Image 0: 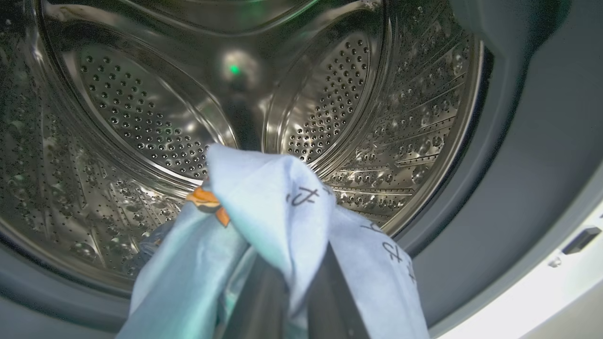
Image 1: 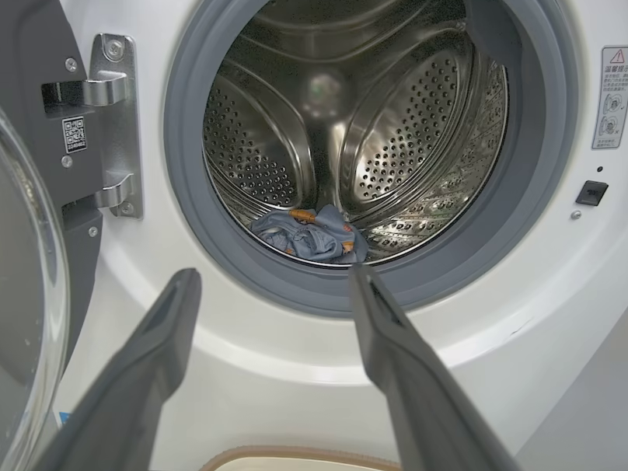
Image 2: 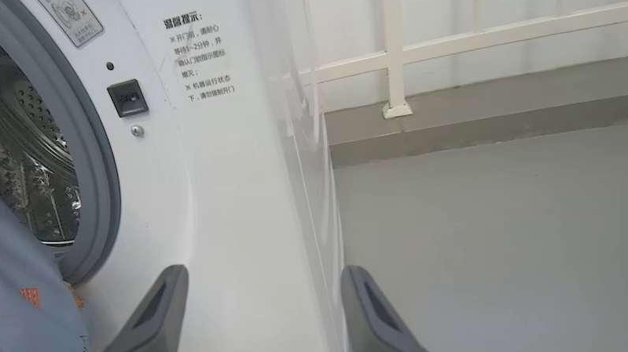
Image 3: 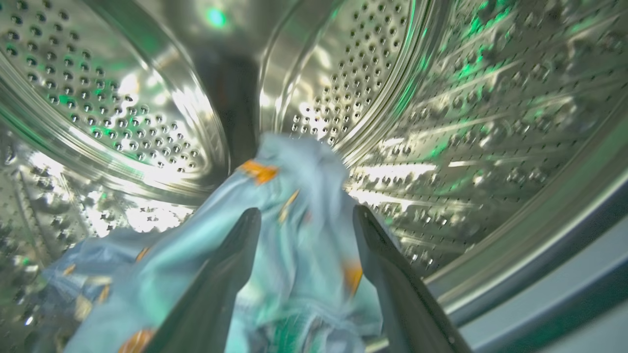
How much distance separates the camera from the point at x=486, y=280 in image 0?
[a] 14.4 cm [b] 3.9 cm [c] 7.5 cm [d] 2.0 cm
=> [a] 14.4 cm
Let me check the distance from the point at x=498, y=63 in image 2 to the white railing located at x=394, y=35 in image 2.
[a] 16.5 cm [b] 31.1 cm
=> [b] 31.1 cm
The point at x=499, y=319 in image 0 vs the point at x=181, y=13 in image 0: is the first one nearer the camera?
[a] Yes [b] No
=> [a] Yes
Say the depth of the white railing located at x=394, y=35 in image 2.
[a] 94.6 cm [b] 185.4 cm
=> [a] 94.6 cm
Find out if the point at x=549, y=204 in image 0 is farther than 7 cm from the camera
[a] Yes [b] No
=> [a] Yes
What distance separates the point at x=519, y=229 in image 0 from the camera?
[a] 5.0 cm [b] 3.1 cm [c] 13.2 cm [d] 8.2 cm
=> [c] 13.2 cm
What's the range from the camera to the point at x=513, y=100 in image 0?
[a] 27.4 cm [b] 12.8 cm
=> [b] 12.8 cm
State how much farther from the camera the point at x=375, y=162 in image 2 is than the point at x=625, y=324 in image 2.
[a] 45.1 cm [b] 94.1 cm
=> [a] 45.1 cm
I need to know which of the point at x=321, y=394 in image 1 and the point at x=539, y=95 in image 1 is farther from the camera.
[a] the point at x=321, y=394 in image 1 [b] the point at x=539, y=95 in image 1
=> [a] the point at x=321, y=394 in image 1
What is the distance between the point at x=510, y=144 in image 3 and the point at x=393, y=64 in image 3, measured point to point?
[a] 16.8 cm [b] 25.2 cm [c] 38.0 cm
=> [a] 16.8 cm
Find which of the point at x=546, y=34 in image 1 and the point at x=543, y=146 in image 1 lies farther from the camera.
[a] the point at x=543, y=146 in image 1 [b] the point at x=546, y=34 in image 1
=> [a] the point at x=543, y=146 in image 1
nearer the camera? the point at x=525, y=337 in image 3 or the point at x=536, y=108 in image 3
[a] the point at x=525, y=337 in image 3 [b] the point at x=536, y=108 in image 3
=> [a] the point at x=525, y=337 in image 3
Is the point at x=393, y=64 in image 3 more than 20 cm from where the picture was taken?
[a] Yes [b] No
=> [a] Yes
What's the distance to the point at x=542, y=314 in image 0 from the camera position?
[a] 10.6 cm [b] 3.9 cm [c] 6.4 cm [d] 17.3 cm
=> [d] 17.3 cm
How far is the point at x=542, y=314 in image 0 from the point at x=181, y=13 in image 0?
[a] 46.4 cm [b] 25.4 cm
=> [a] 46.4 cm
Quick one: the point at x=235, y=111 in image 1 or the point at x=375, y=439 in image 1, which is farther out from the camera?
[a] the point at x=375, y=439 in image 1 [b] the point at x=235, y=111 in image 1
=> [b] the point at x=235, y=111 in image 1
